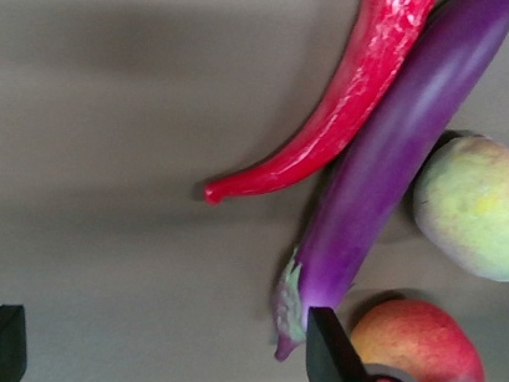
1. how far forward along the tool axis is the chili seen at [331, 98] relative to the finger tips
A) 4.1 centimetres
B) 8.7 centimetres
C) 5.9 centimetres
B
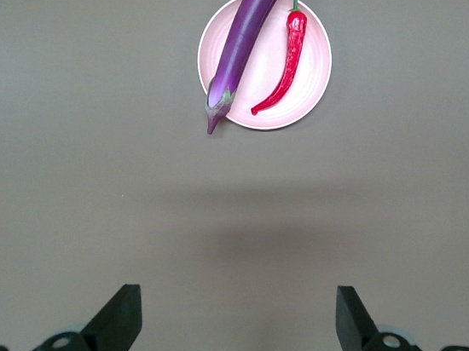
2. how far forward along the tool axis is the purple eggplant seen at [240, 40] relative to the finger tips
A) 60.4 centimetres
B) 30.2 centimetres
B
